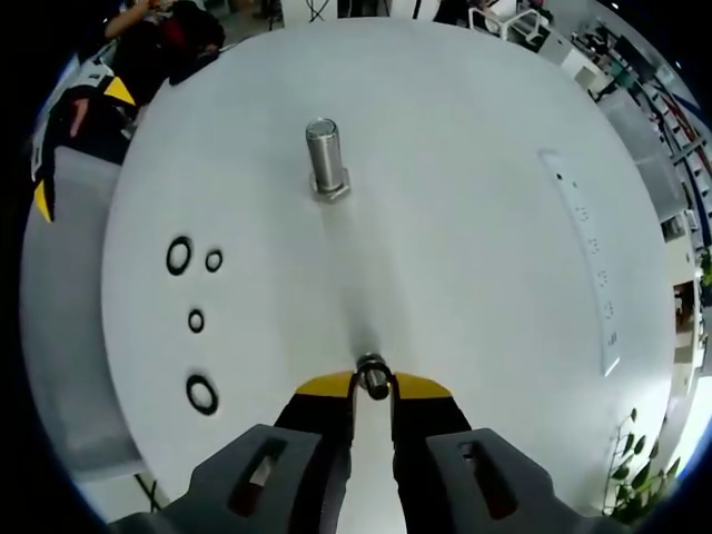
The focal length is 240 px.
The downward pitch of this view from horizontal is 77°.
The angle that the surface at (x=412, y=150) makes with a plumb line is 90°.
